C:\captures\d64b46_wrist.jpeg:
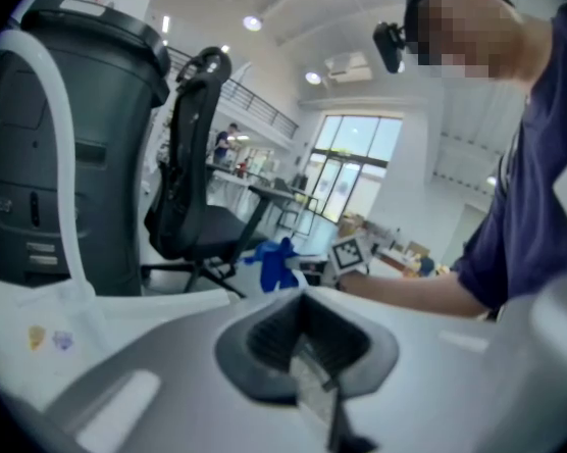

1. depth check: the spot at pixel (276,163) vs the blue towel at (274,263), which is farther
The spot at pixel (276,163) is deeper.
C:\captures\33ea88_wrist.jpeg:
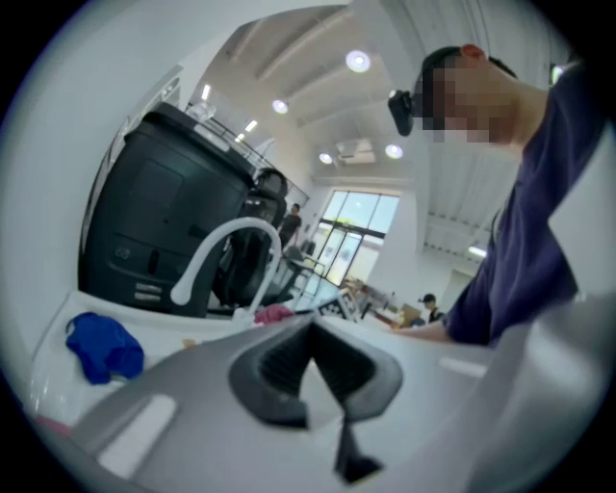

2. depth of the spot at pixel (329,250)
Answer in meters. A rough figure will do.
About 5.8 m.
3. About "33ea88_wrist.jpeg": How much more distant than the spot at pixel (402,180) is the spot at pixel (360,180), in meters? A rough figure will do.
Something like 1.1 m.
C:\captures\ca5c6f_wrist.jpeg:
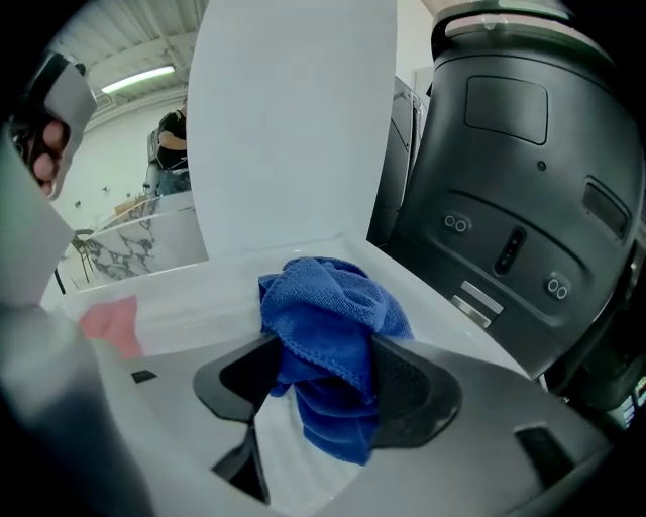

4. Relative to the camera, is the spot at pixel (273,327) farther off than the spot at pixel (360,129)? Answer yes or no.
No.
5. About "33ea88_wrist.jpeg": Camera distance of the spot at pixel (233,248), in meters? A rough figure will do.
Maybe 0.8 m.
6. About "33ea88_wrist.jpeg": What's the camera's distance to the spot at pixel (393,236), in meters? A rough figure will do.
Close to 4.4 m.
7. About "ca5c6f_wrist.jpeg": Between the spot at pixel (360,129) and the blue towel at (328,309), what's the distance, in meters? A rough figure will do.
roughly 0.2 m
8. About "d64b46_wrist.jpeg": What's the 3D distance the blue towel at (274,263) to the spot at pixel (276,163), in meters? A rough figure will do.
They're about 5.9 m apart.
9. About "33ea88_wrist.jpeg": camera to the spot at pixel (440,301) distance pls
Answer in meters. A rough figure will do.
It's about 3.1 m away.
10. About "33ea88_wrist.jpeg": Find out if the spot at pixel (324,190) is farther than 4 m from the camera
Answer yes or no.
Yes.
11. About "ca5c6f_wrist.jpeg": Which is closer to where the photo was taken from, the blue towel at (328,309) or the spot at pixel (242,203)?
The blue towel at (328,309) is closer.
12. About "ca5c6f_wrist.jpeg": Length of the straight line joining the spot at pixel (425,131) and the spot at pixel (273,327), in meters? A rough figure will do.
0.5 m
